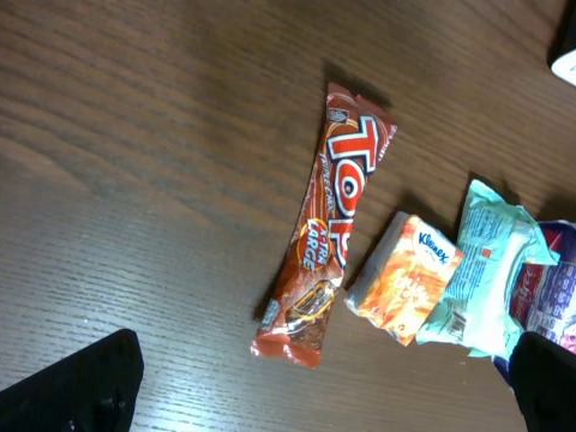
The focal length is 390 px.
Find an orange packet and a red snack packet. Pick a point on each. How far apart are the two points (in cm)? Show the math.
Orange packet: at (399, 287), depth ≈ 24.5 cm
Red snack packet: at (359, 131), depth ≈ 22.7 cm
Difference across the image ≈ 9.8 cm
Depth difference = 24.5 - 22.7 = 1.8 cm
Distance = √(difference across the image² + depth difference²) = √(9.8² + 1.8²) = 10.0 cm
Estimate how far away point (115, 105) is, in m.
0.216
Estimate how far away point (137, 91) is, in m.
0.219
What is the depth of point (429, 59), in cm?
26.6
